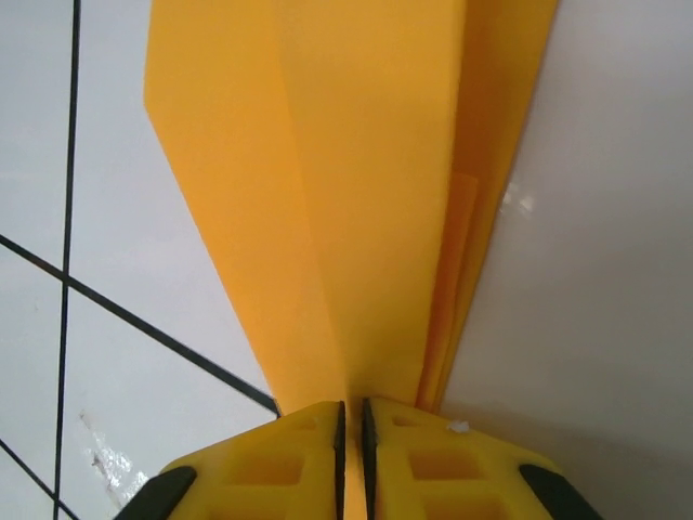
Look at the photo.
**Question:** hand lined up w/ the paper plane at (358, 195) to within 2 cm?
**Answer:** No.

**Question:** Let me know the depth of the paper plane at (358, 195). Report lengths in centimeters. Just the number.
**Answer:** 8.4

